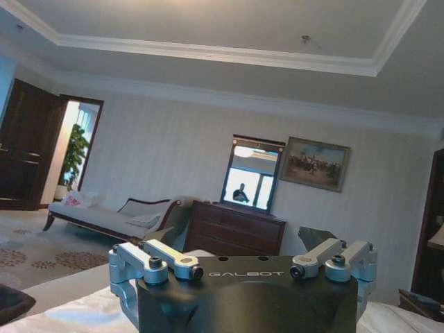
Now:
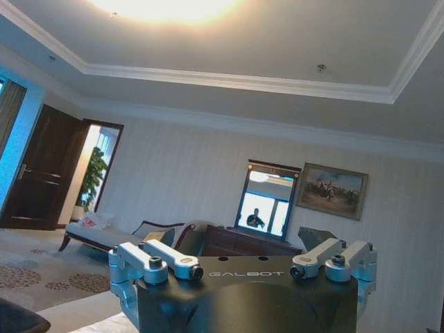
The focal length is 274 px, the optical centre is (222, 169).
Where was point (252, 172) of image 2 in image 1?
[236, 147]
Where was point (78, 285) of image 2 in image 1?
[65, 263]
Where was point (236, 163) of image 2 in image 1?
[220, 138]
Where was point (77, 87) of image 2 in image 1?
[51, 60]
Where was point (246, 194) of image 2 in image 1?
[231, 169]
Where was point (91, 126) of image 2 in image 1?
[69, 102]
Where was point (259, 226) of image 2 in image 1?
[245, 200]
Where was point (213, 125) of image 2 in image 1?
[196, 99]
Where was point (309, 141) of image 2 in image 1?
[293, 115]
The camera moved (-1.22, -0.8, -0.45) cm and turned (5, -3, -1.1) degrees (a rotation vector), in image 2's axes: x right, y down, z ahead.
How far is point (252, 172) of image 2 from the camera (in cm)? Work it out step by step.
Same point in image 1: (236, 147)
Lens distortion: small
With the camera's turn undone = (236, 147) rotated by (-5, 3, 1.1) degrees = (251, 171)
Disparity in x = 251 - 252 = -1 px, too small to triangulate
Depth ≈ 384.0 cm
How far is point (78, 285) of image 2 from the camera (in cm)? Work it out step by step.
Same point in image 1: (65, 263)
Lens distortion: small
With the camera's turn undone = (65, 263) rotated by (-5, 3, 1.1) degrees = (77, 284)
Disparity in x = 77 - 78 = -1 px, too small to triangulate
Depth ≈ 270.5 cm
